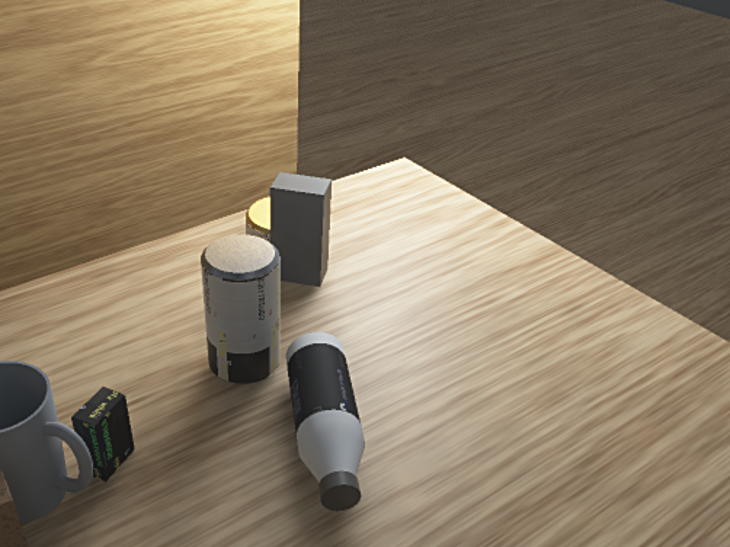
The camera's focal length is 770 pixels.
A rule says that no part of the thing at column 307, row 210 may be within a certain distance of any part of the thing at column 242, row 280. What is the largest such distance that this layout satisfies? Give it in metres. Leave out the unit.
0.104
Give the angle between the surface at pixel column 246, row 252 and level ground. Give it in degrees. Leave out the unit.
0
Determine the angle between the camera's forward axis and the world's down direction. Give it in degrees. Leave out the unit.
56
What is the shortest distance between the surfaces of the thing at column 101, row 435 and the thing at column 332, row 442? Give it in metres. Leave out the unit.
0.131
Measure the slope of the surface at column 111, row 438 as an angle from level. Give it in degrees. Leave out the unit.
90
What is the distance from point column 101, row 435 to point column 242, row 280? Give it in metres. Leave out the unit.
0.163
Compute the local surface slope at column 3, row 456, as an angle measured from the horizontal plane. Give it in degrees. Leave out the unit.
88
